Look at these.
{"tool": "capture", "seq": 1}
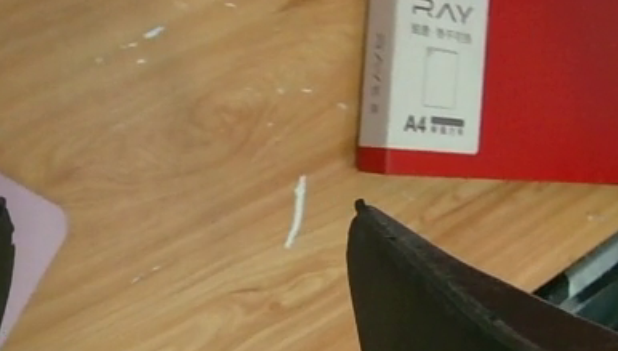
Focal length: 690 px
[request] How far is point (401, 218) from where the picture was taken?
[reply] 0.363 m
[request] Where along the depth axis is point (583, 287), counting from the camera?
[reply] 0.445 m
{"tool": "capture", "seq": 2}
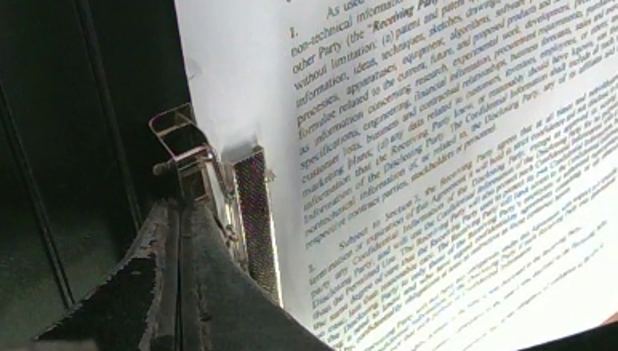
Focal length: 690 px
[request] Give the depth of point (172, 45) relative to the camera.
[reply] 0.134 m
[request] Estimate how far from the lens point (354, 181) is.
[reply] 0.192 m
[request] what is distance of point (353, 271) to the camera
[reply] 0.209 m
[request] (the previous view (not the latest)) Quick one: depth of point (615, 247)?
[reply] 0.457 m
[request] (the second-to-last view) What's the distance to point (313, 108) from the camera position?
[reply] 0.327 m
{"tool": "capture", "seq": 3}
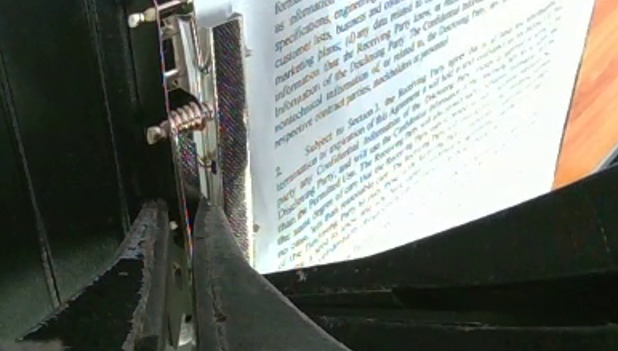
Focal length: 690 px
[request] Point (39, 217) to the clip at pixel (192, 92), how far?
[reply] 0.039 m
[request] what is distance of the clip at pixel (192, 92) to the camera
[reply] 0.137 m
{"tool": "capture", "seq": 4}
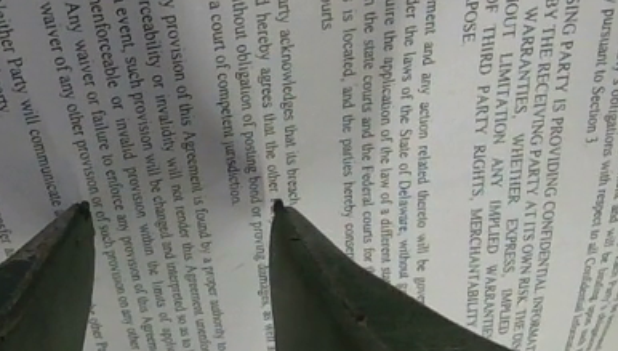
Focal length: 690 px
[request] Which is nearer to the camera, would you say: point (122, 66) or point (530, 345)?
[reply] point (122, 66)
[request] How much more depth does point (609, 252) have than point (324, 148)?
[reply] 0.053 m
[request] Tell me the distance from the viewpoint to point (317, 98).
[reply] 0.146 m
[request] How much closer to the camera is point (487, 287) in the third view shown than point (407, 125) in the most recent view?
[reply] 0.036 m
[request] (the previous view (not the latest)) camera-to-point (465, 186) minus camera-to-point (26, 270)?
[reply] 0.150 m
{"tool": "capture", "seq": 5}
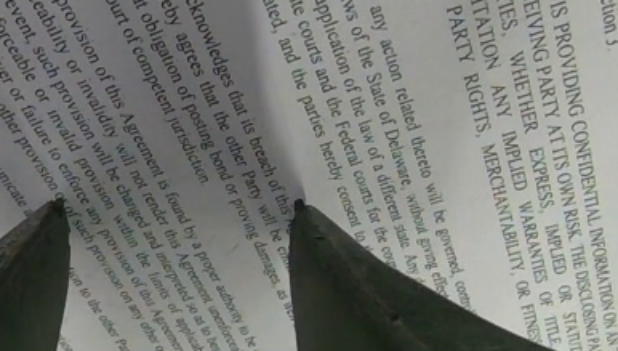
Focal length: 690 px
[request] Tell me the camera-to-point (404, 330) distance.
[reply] 0.087 m
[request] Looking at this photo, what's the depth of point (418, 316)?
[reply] 0.093 m
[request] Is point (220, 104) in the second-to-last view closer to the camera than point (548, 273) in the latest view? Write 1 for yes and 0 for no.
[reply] 1
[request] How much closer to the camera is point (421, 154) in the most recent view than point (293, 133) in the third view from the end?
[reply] 0.029 m
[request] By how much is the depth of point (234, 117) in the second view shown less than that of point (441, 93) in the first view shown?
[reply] 0.188 m
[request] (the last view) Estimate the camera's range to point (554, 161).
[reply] 0.157 m
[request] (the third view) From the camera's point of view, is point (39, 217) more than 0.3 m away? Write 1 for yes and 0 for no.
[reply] 0
